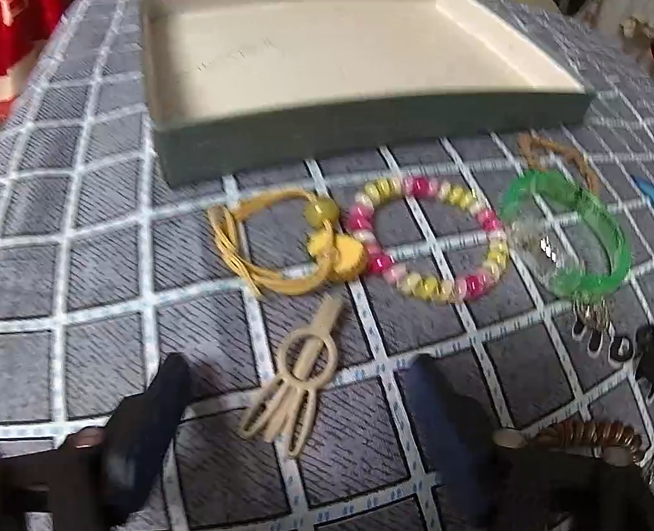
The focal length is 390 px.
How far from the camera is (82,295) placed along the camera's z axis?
13.3 centimetres

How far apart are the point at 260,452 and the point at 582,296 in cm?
14.5

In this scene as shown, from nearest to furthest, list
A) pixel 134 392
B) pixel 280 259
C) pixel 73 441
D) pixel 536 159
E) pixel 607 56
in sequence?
1. pixel 73 441
2. pixel 134 392
3. pixel 280 259
4. pixel 536 159
5. pixel 607 56

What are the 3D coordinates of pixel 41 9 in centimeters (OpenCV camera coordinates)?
(-54.6, -50.1, 49.3)

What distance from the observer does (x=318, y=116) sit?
15.8cm

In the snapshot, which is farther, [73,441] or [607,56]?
[607,56]

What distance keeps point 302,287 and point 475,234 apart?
0.278ft

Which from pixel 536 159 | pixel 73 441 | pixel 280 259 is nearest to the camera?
pixel 73 441

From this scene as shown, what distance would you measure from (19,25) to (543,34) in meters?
0.863

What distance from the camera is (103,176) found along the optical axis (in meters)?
0.165

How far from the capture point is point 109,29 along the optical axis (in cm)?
24.5

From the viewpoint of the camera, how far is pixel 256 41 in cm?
23.6

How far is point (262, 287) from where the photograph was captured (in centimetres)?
14.3

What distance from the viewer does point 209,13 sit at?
0.263 meters

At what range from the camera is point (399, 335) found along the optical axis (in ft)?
0.458

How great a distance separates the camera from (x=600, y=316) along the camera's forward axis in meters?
0.155

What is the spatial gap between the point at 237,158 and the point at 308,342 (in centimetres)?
8.4

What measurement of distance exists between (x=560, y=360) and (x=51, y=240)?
0.224 meters

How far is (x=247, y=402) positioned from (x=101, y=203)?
0.367ft

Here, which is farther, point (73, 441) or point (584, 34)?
point (584, 34)

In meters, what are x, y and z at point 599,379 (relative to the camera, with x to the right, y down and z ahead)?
(0.120, 0.050, 0.138)

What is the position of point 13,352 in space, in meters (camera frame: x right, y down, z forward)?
(-0.119, 0.035, 0.113)
